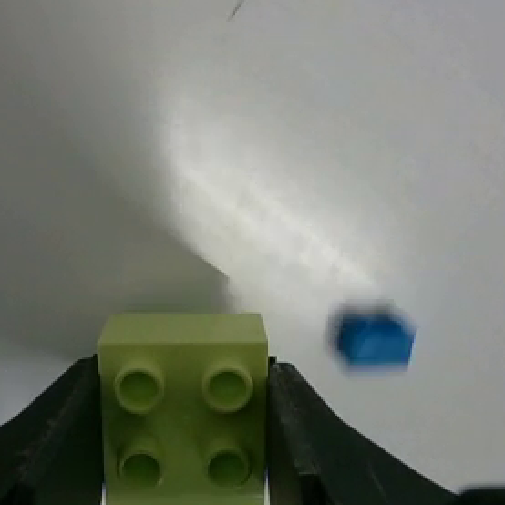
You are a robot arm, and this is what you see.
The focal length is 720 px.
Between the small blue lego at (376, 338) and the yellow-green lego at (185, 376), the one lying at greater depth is the small blue lego.
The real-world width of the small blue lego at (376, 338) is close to 18mm.
